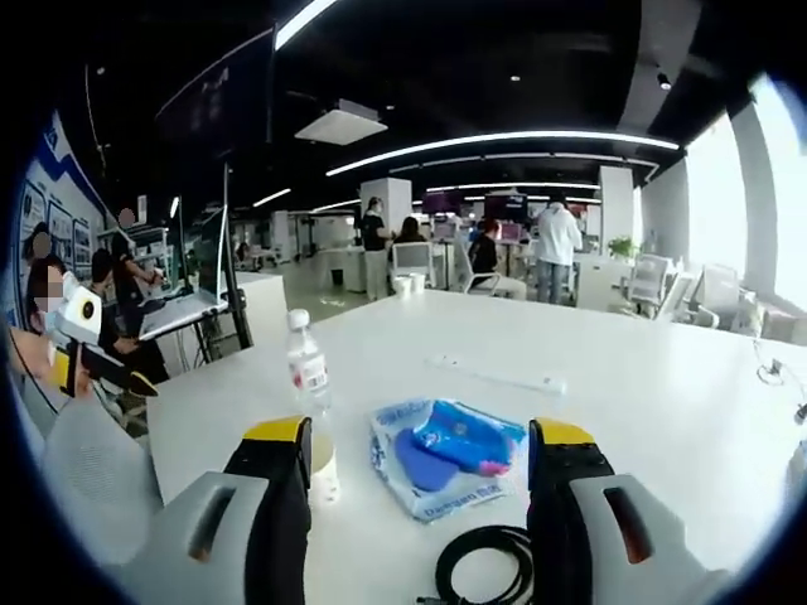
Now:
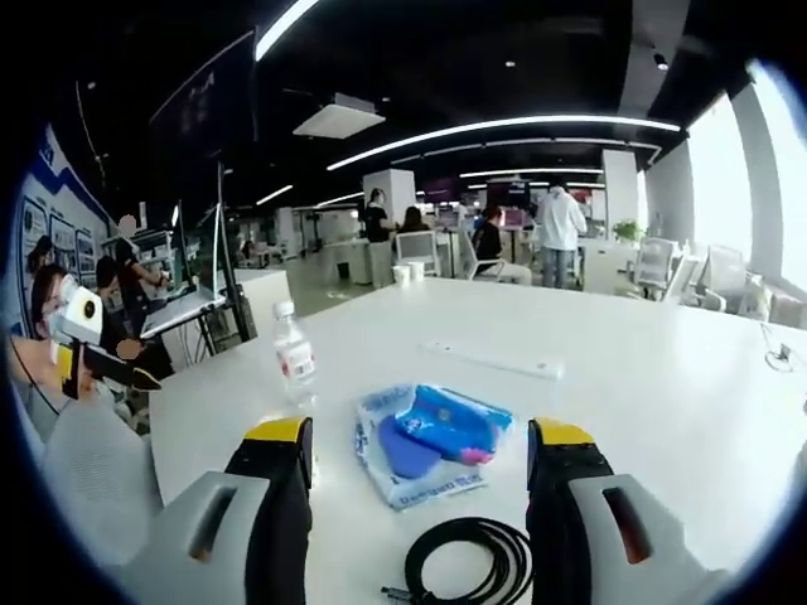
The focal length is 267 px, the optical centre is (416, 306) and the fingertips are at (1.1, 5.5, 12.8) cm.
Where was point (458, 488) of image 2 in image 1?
[479, 499]
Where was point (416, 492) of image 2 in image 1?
[440, 503]
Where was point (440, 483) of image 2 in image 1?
[461, 494]
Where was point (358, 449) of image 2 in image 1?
[376, 463]
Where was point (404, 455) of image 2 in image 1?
[422, 468]
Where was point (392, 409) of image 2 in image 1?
[407, 422]
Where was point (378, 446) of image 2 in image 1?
[396, 460]
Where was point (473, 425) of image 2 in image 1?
[488, 438]
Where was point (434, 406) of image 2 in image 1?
[450, 420]
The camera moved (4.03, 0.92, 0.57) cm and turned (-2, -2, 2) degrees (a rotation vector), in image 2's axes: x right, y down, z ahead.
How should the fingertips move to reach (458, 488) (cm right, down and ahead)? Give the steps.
Same point in image 1: (479, 499)
Lens distortion: too large to triangulate
Estimated depth ~ 22.2 cm
Right of the camera ~ 4.2 cm
Down from the camera ~ 18.5 cm
Offset = (right, down, depth) - fingertips = (4.2, 18.5, 22.2) - (1.1, 5.5, 12.8) = (3.1, 13.0, 9.4) cm
Would closing now pinch that exact spot? no
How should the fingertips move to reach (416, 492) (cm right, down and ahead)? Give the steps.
Same point in image 1: (440, 503)
Lens distortion: too large to triangulate
Estimated depth ~ 22.7 cm
Right of the camera ~ 0.0 cm
Down from the camera ~ 19.3 cm
Offset = (right, down, depth) - fingertips = (0.0, 19.3, 22.7) - (1.1, 5.5, 12.8) = (-1.1, 13.8, 9.9) cm
Would closing now pinch that exact spot? no
